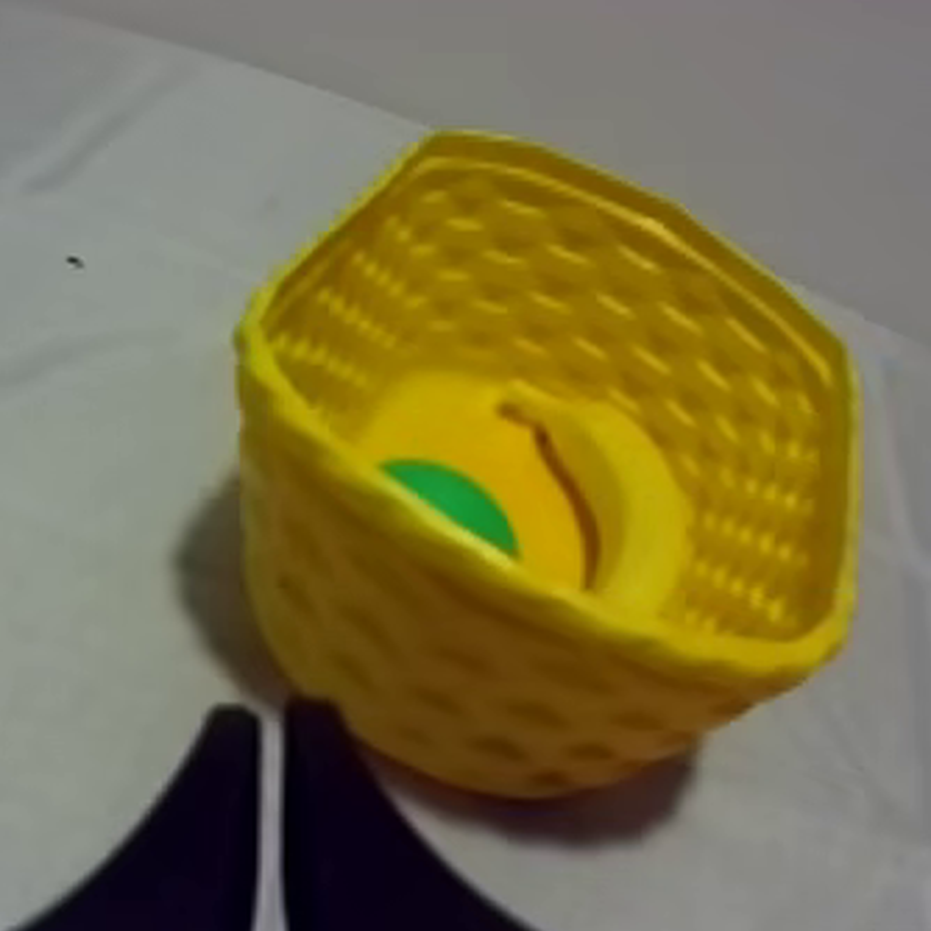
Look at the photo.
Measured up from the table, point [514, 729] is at 0.045 m.
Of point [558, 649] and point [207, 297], point [207, 297] is lower.
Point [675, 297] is 0.072 m above the table.
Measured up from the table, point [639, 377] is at 0.036 m.
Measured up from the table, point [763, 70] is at 0.108 m.
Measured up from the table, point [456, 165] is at 0.096 m.
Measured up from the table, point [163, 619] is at 0.000 m.
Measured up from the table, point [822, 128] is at 0.092 m.
